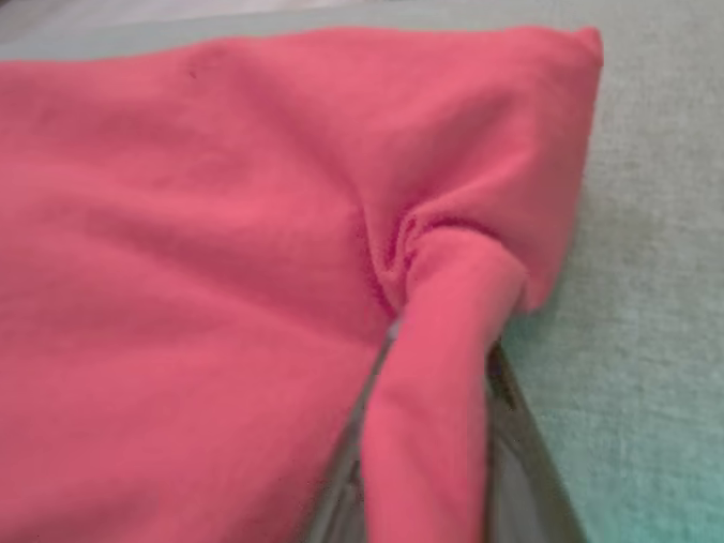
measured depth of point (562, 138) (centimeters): 9.8
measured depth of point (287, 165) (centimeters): 11.6
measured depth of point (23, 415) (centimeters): 9.8
